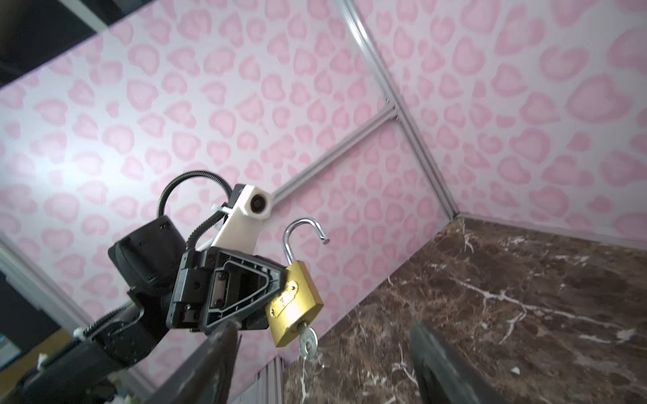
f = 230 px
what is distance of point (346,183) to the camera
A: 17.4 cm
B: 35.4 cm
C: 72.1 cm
C
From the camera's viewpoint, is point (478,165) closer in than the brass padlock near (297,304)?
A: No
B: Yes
A
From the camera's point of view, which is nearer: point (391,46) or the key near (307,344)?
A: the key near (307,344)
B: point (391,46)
A
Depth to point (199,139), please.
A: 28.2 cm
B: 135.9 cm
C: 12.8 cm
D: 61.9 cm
D
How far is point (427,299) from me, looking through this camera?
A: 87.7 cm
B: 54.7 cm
B
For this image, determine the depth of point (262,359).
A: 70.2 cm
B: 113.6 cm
A
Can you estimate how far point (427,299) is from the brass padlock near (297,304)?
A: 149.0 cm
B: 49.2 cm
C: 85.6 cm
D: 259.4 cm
B
